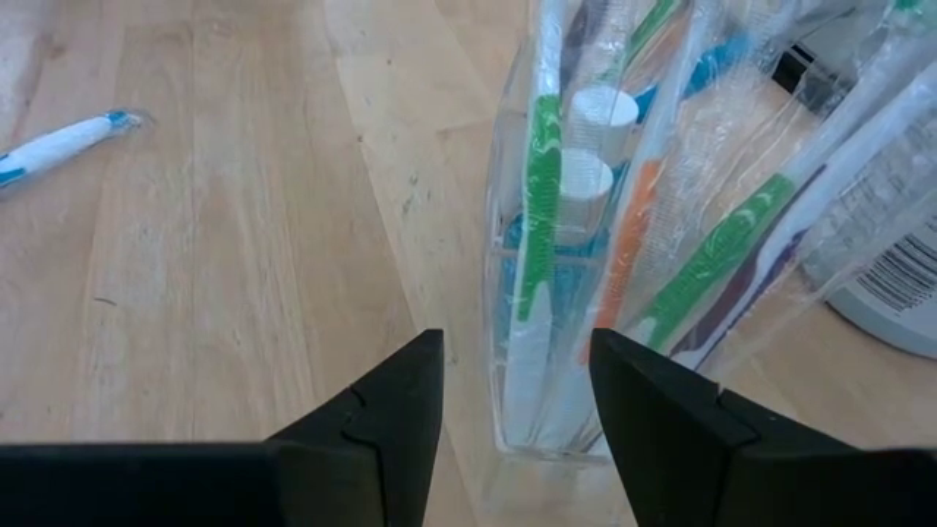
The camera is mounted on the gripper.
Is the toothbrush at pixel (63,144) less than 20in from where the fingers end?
yes
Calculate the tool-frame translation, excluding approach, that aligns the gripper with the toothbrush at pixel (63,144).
9.5in left, 1.1in up
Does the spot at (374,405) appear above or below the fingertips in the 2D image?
below
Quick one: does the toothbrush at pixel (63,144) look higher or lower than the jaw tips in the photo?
higher
